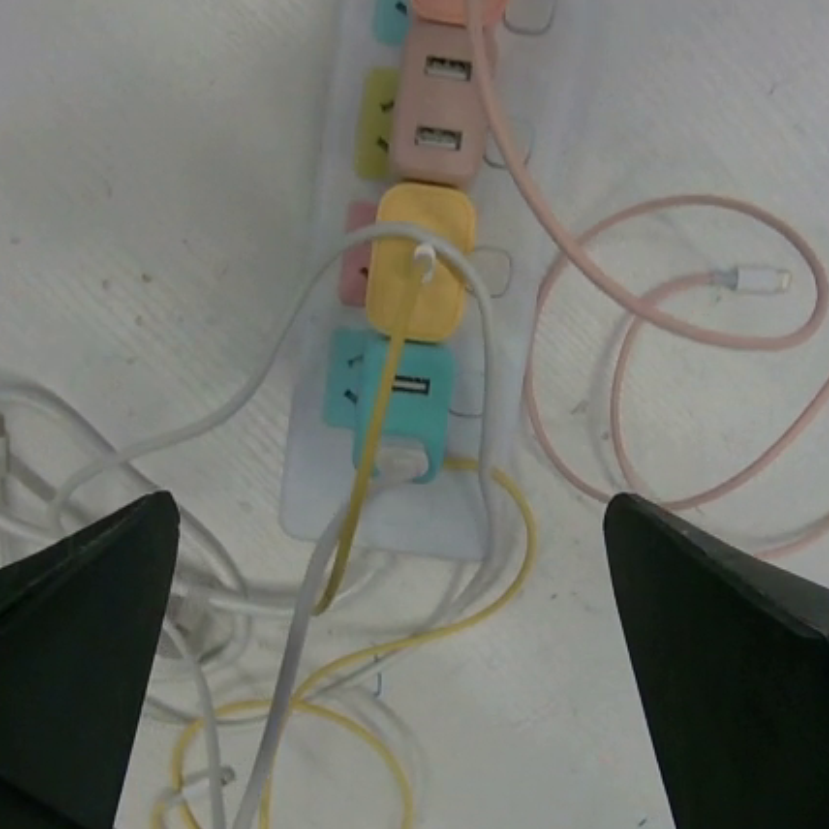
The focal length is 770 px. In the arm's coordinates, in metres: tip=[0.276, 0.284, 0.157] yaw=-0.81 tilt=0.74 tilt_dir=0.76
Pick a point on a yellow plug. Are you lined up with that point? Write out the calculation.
Yellow plug: at (434, 208)
Where the gripper would land, going straight down: (392, 446)
Error right in the picture: about 0.011 m
Error up in the picture: about 0.067 m
Picture right, in the arm's axes = (cos(yaw), sin(yaw)) = (cos(-0.81), sin(-0.81)) = (0.689, -0.724)
Picture up, in the arm's axes = (-sin(yaw), cos(yaw)) = (0.724, 0.689)
Move = error right * picture right + error up * picture up = 0.011 * (0.689, -0.724) + 0.067 * (0.724, 0.689) = (0.056, 0.038) m
Goal = tip + move = (0.276, 0.284) + (0.056, 0.038) = (0.332, 0.322) m
Length of the move = sqrt(0.056^2 + 0.038^2) = 0.068 m
Lined up (within 0.02 m)? 0.068 >= 0.02, so no
